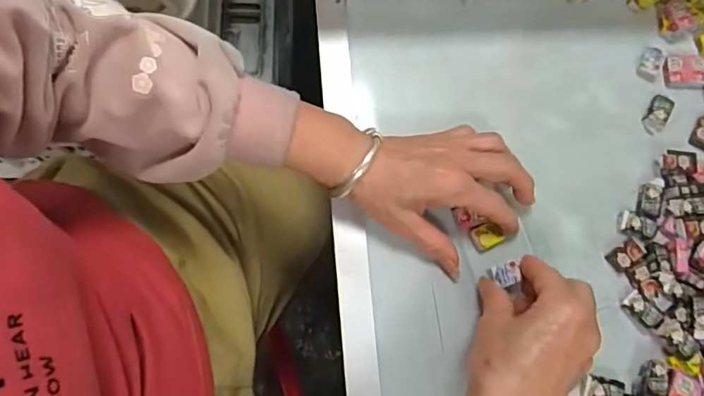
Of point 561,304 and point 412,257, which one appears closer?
point 561,304

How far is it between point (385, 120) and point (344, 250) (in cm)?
11.3

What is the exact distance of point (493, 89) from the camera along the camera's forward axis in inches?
17.07

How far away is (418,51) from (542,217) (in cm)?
16.9

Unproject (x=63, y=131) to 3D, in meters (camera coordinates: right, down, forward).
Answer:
(-0.176, -0.041, 0.319)

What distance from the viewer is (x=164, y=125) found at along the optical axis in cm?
31.3

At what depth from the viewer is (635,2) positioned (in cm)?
45.6

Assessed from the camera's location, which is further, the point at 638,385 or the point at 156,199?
the point at 156,199

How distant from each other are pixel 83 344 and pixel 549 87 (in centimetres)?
38.6

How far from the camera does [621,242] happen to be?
405mm

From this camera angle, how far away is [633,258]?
39.8 centimetres

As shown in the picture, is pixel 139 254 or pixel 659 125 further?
pixel 659 125

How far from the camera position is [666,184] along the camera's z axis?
1.355ft

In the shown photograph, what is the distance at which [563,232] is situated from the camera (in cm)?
41.0

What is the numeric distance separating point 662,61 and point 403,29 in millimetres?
220

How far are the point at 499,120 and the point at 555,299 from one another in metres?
0.171

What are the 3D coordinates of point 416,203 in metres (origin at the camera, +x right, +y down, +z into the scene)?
(0.044, 0.004, 0.358)

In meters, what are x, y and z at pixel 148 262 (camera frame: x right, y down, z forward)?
(-0.148, 0.047, 0.379)

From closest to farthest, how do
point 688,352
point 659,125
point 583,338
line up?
1. point 583,338
2. point 688,352
3. point 659,125

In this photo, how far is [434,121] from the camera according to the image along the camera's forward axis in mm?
424

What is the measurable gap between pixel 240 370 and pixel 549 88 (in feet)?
1.129

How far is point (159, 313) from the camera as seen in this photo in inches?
13.99

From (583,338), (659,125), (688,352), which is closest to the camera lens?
(583,338)
